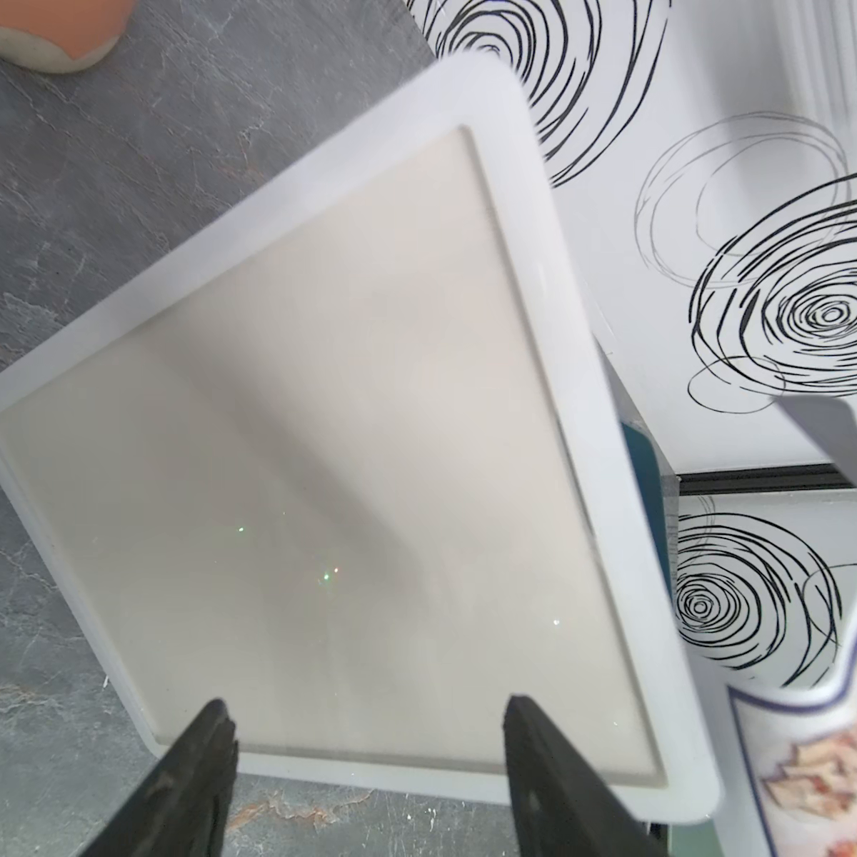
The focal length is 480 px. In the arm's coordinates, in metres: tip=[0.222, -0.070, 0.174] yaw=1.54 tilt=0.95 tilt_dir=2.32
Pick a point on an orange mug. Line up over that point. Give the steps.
Orange mug: at (55, 37)
Where the gripper would land: (142, 611)
Error right in the image ≈ -0.041 m
Error up in the image ≈ 0.219 m
Image right, in the arm's axes = (cos(yaw), sin(yaw)) = (cos(1.54), sin(1.54)) = (0.031, 1.000)
Image up, in the arm's axes = (-sin(yaw), cos(yaw)) = (-1.000, 0.031)
Move = error right * image right + error up * image up = -0.041 * (0.031, 1.000) + 0.219 * (-1.000, 0.031) = (-0.220, -0.034) m
Target = tip + move = (0.222, -0.070) + (-0.220, -0.034) = (0.002, -0.104) m
Distance to move = sqrt((-0.220)^2 + (-0.034)^2) = 0.223 m
Lined up before the move (within 0.02 m)? 0.223 >= 0.02, so no
